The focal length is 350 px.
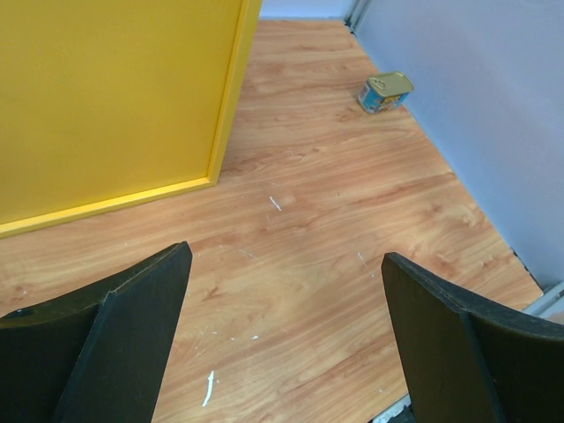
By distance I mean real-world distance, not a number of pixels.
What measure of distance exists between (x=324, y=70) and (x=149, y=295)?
671 millimetres

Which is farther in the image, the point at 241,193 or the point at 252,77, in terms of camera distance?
the point at 252,77

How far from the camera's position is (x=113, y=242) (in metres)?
0.398

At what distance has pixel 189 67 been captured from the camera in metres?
0.297

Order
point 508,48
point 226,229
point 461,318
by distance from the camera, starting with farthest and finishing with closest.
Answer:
point 508,48 → point 226,229 → point 461,318

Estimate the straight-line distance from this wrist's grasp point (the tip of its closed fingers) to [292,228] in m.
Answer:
0.334

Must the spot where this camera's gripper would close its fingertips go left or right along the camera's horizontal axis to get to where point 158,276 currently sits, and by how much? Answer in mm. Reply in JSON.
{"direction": "left", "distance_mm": 42}

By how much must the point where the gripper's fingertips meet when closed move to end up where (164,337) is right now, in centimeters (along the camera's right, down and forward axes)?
(-4.3, 2.5, -2.9)

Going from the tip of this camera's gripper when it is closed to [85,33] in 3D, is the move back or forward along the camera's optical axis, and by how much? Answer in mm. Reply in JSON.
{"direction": "forward", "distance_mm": 82}

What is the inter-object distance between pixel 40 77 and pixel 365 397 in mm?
440

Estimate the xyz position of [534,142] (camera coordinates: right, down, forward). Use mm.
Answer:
(427, -125, 588)

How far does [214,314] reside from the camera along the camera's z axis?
0.395m

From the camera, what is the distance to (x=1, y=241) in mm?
363

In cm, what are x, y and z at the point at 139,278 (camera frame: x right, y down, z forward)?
(-4.4, 1.9, 10.2)

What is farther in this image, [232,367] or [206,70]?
[232,367]

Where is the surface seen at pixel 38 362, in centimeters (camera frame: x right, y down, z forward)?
(-4.4, 2.6, 5.9)

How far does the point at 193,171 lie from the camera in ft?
1.445

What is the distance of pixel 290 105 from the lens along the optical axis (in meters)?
0.607

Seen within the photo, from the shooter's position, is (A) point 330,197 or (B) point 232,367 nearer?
(B) point 232,367

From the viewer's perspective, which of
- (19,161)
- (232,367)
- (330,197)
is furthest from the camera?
(330,197)

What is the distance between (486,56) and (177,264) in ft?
2.297

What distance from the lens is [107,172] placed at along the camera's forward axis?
364mm

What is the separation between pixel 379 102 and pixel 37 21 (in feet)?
1.786

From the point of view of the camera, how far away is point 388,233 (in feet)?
1.751

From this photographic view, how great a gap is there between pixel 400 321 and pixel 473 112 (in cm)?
66.8

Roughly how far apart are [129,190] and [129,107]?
136 mm

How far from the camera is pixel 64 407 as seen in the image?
7.1 cm
